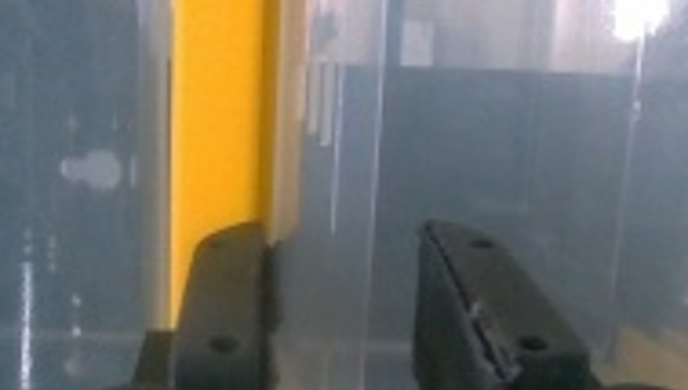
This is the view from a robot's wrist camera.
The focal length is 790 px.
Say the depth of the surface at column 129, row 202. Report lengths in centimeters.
11.6 centimeters.
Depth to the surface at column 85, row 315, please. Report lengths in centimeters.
11.2 centimeters.
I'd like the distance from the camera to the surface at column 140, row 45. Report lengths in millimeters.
114 millimeters.
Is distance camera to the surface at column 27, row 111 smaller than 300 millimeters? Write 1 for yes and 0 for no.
1
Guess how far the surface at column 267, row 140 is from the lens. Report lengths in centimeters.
10.6 centimeters.
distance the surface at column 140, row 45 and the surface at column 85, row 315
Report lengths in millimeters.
40 millimeters.
